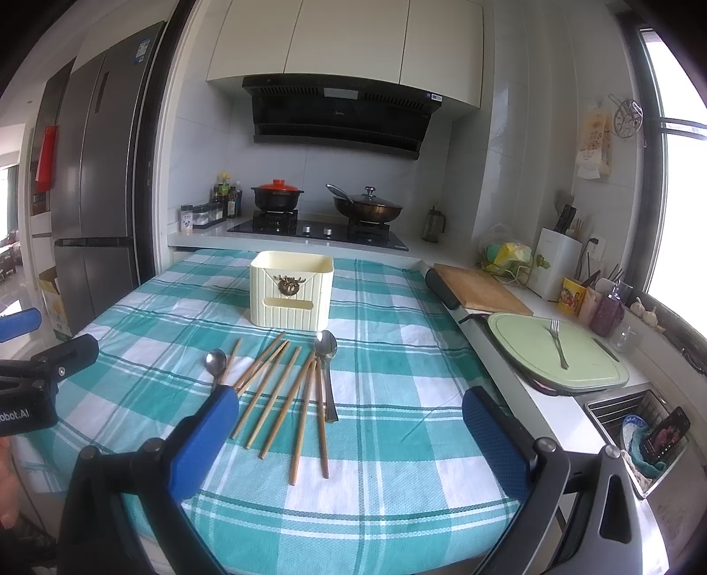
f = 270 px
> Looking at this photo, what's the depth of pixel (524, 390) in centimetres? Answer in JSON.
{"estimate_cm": 34}
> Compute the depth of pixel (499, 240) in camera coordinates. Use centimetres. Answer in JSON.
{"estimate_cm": 93}
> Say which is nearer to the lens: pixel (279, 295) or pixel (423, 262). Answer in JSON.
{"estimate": "pixel (279, 295)"}
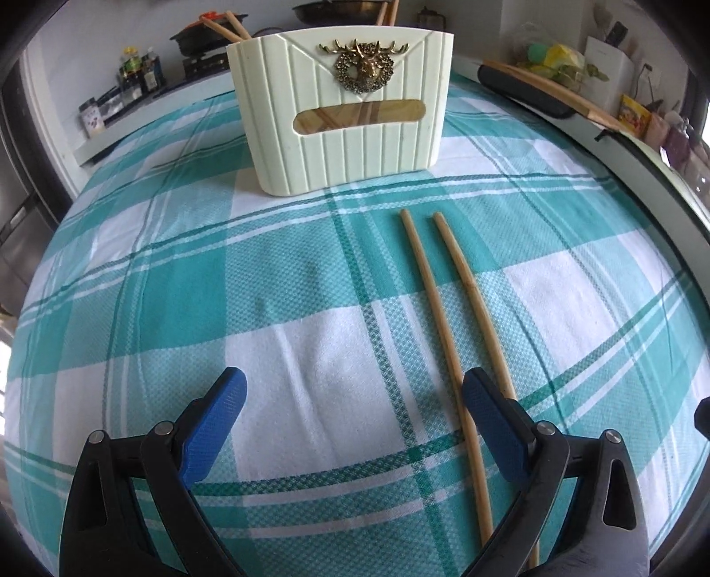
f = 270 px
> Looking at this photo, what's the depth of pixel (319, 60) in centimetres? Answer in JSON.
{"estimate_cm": 12}
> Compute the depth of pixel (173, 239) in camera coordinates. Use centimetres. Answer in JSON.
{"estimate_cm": 18}
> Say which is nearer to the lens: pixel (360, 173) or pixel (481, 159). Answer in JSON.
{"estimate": "pixel (360, 173)"}
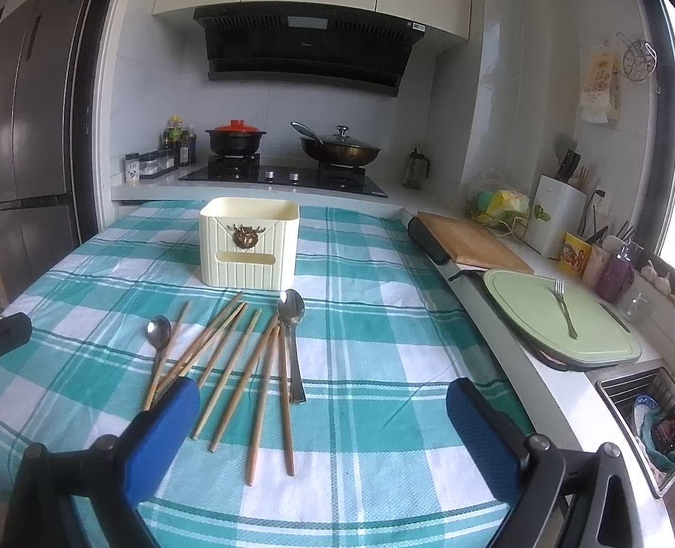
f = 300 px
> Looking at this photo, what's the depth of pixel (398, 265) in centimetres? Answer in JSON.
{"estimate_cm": 65}
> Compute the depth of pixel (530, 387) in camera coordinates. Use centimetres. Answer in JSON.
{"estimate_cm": 30}
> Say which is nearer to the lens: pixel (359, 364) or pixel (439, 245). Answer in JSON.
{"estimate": "pixel (359, 364)"}
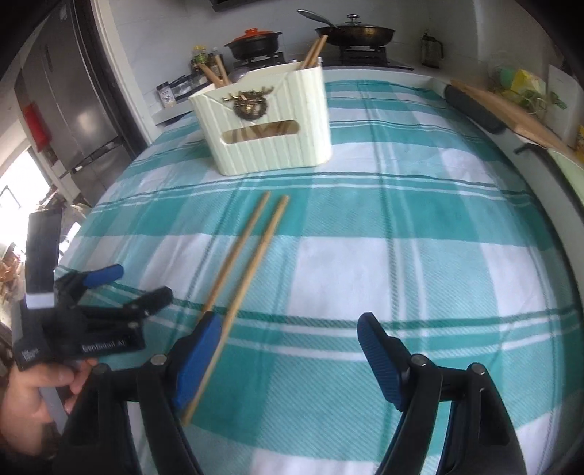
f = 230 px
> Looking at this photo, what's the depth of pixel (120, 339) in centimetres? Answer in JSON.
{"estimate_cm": 11}
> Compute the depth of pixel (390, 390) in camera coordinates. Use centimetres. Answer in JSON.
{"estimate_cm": 7}
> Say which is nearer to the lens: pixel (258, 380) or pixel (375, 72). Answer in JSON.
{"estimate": "pixel (258, 380)"}
